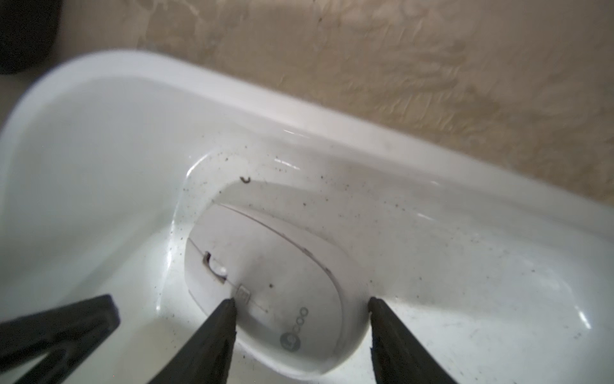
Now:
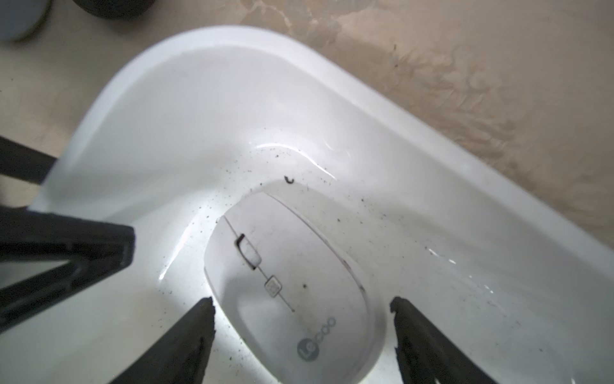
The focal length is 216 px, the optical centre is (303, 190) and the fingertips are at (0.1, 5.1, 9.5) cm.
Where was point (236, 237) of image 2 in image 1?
[202, 256]
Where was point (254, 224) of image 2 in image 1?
[214, 239]
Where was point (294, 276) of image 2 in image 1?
[259, 279]
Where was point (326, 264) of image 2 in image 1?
[286, 258]
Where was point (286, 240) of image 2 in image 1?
[245, 246]
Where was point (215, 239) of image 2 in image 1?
[187, 262]
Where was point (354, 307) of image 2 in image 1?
[322, 291]
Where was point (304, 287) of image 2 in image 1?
[271, 286]
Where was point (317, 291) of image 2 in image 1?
[283, 287]
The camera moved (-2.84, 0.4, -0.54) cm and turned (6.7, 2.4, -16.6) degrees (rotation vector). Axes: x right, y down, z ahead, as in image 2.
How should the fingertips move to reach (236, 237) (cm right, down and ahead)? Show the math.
Match in image 1: (202, 256)
Lens distortion: small
With the camera's turn undone = (202, 256) rotated by (-6.7, -2.4, 16.6) degrees = (168, 251)
Shift in x = 168 - 236 = -68 px
Pixels from centre = 168 - 303 = -135 px
Depth = (focal length * move right - pixels from centre * move ahead) / shift = (216 * (-2.84) - (-135) * (-0.54)) / (-68) = (-613.44 - 72.9) / (-68) = -686.34 / (-68) = 10.1 cm
Right of the camera = (x - centre x) * depth / focal length = (236 - 303) * 10.1 / 216 = -3.1 cm
Down from the camera = (y - centre y) * depth / focal length = (237 - 190) * 10.1 / 216 = 2.2 cm
From the fingertips = (right, down, depth) - fingertips = (-3.1, 2.2, 10.1) - (0.1, 5.1, 9.5) = (-3.2, -2.9, 0.6) cm
Between the fingers? no
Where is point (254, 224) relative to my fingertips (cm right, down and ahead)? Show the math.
Match in image 1: (214, 239)
Lens distortion: small
With the camera's turn undone = (214, 239) rotated by (-6.7, -2.4, 16.6) degrees = (186, 237)
Shift in x = 186 - 254 = -68 px
Pixels from centre = 186 - 303 = -117 px
Depth = (focal length * move right - pixels from centre * move ahead) / shift = (216 * (-2.84) - (-117) * (-0.54)) / (-68) = (-613.44 - 63.18) / (-68) = -676.62 / (-68) = 10.0 cm
Right of the camera = (x - centre x) * depth / focal length = (254 - 303) * 10.0 / 216 = -2.3 cm
Down from the camera = (y - centre y) * depth / focal length = (224 - 190) * 10.0 / 216 = 1.6 cm
From the fingertips = (right, down, depth) - fingertips = (-2.3, 1.6, 10.0) - (0.1, 5.1, 9.5) = (-2.4, -3.5, 0.5) cm
Between the fingers? no
